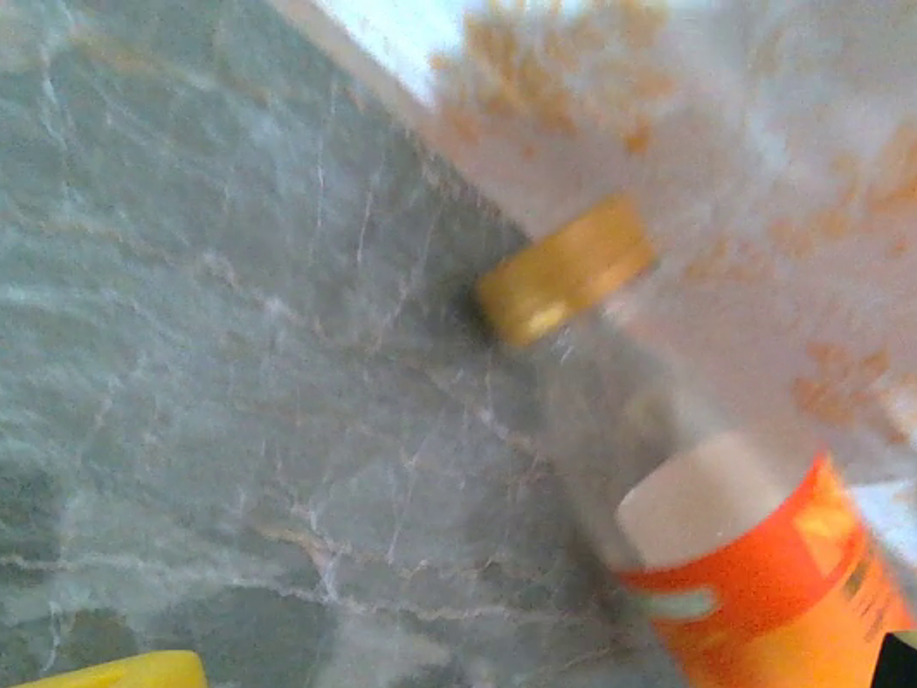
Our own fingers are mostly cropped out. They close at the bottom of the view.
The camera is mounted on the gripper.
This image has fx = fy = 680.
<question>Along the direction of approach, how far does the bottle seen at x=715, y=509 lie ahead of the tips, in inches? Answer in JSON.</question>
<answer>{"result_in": 2.1}</answer>
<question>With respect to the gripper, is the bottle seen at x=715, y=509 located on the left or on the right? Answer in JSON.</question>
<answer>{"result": "right"}</answer>
